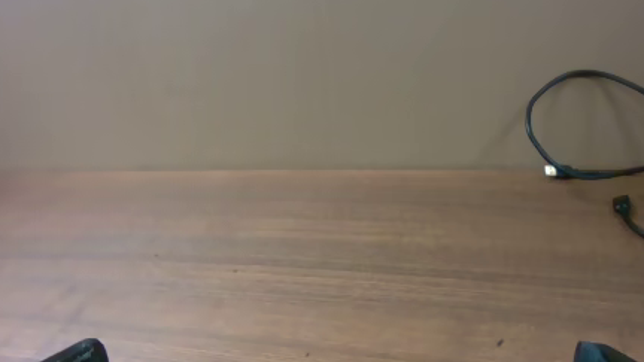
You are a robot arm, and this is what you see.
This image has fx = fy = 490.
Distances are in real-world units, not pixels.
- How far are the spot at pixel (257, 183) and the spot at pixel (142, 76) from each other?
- Approx. 0.227 metres.
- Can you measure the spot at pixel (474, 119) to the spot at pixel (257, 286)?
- Approx. 0.333 metres.
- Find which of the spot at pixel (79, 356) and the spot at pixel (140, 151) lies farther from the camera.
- The spot at pixel (140, 151).
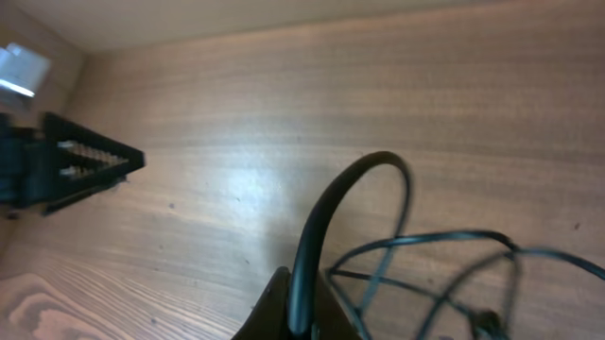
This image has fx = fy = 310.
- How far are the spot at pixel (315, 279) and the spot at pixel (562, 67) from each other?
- Approx. 0.466 metres.
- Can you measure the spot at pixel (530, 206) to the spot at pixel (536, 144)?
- Approx. 0.077 metres.
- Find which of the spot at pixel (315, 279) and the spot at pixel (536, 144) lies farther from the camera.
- The spot at pixel (536, 144).
